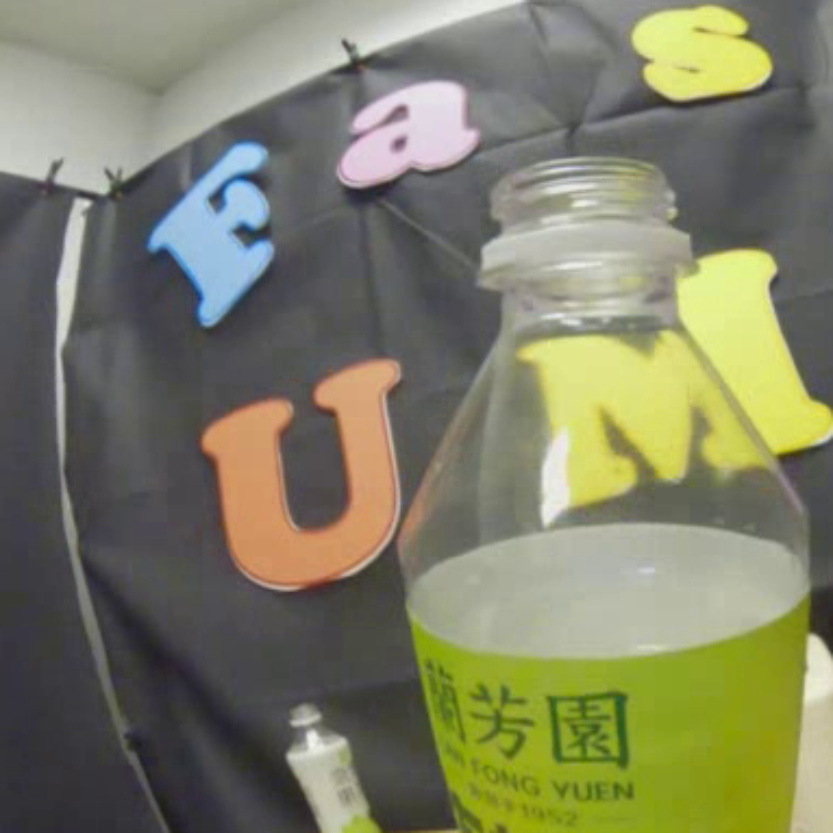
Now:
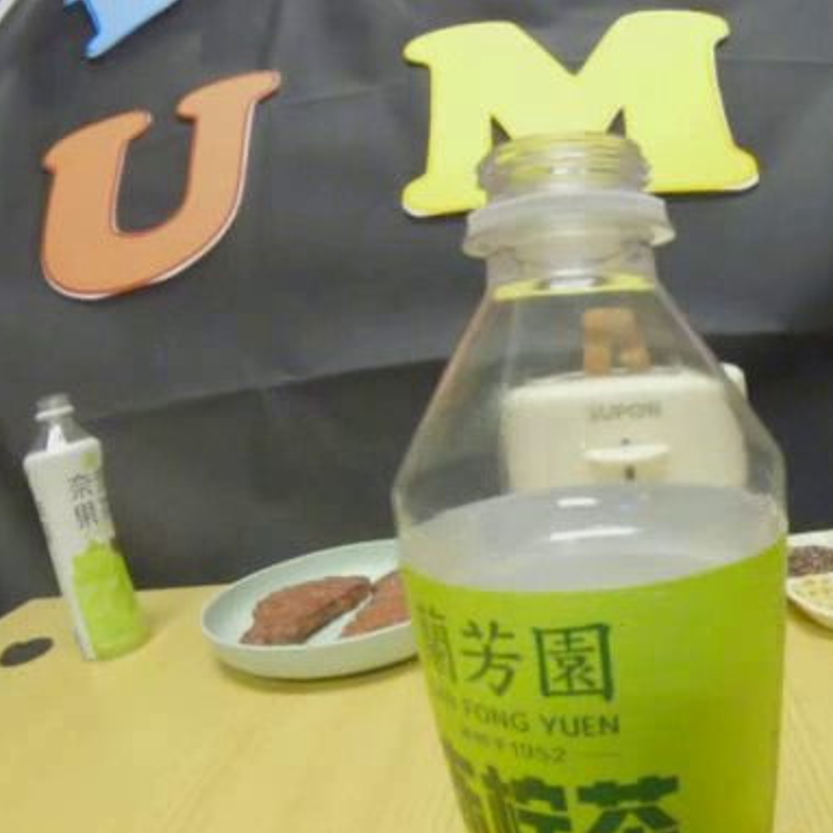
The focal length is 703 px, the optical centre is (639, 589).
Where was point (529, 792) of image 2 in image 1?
moved
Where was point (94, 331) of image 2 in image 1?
[294, 617]
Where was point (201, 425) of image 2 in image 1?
[411, 695]
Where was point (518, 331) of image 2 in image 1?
moved
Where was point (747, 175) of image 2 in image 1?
[826, 426]
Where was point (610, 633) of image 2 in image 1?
moved
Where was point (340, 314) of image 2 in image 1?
hidden
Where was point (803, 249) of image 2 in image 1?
out of view
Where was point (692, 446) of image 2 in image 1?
moved
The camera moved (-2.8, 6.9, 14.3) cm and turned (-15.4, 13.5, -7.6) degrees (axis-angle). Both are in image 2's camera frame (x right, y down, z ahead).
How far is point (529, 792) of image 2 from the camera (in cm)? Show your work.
Match in image 1: it moved, so can't triangulate
Depth: about 9.7 cm
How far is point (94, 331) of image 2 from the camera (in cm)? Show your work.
Match in image 1: (294, 617)
Lens distortion: too large to triangulate
Depth: about 48.6 cm
